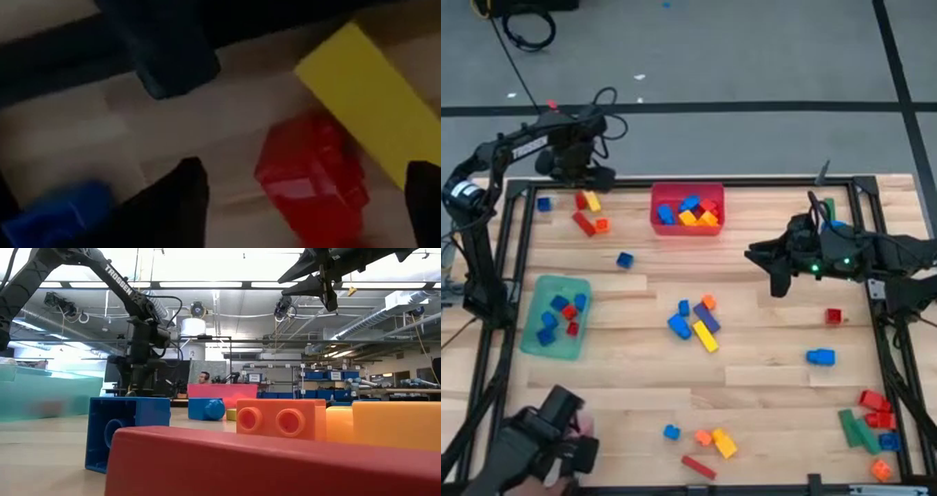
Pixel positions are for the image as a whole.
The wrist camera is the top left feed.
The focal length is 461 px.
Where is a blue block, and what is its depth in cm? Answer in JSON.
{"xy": [57, 220], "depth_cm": 16.4}
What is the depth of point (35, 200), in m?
0.183
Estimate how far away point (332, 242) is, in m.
0.153
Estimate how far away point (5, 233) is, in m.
0.165
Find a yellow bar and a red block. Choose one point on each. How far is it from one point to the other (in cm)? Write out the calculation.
Yellow bar: pixel (382, 108), depth ~ 14.1 cm
Red block: pixel (311, 179), depth ~ 14.0 cm
Gap in the image plane ~ 3.1 cm
Depth gap = 14.1 - 14.0 = 0.1 cm
Distance = sqrt(gap in the image plane**2 + depth gap**2) = sqrt(3.1**2 + 0.1**2) = 3.1 cm
